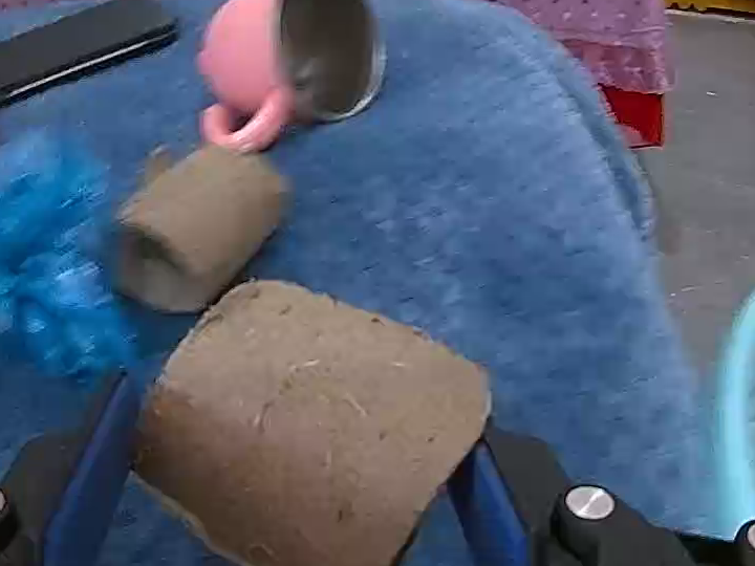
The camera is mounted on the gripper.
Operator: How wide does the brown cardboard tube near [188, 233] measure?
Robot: approximately 1.8 in
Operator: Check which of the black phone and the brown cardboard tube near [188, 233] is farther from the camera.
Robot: the black phone
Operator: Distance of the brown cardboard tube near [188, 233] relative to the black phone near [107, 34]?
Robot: approximately 10.5 in
